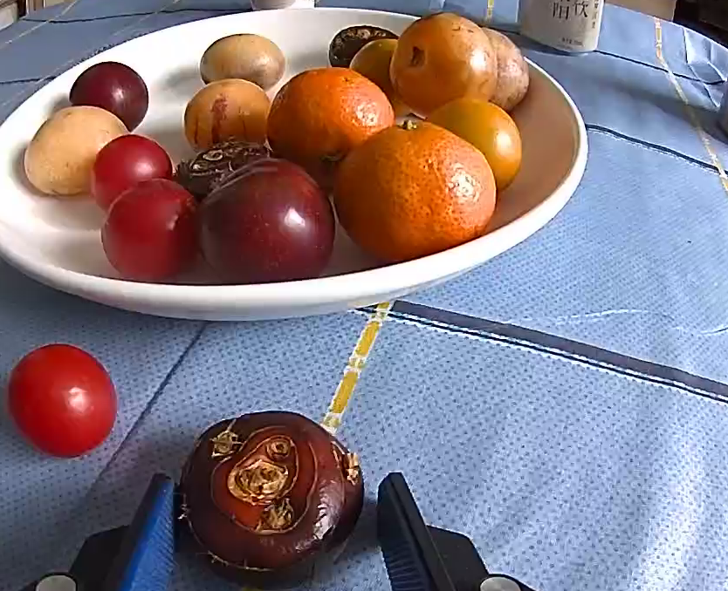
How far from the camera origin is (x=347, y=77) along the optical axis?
0.177 metres

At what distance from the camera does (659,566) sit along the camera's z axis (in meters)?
0.111

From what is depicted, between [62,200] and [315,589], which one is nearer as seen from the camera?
[315,589]

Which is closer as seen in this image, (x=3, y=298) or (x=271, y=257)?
(x=271, y=257)

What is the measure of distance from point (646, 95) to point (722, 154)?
7.4cm

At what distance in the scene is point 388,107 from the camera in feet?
0.594

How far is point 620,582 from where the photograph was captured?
0.109 meters

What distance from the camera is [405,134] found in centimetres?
14.8

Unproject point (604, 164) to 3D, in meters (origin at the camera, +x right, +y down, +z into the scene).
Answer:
(0.120, -0.066, 0.243)

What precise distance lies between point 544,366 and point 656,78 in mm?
322

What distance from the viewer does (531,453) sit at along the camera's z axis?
0.135m

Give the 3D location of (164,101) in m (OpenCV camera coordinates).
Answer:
(-0.103, -0.107, 0.263)

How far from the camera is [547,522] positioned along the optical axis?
0.122 meters

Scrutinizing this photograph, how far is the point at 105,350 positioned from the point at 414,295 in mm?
101

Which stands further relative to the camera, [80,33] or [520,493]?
[80,33]

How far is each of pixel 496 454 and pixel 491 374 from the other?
0.085 ft

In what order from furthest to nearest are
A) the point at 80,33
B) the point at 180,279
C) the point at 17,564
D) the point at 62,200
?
the point at 80,33, the point at 62,200, the point at 180,279, the point at 17,564

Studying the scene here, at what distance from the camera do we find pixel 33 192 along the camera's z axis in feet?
0.630

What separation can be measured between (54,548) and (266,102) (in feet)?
0.596

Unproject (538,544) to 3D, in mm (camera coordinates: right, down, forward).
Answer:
(45, 59, 118)

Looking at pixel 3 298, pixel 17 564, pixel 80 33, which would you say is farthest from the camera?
pixel 80 33

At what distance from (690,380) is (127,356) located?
18.2cm

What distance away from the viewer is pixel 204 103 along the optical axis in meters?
0.203
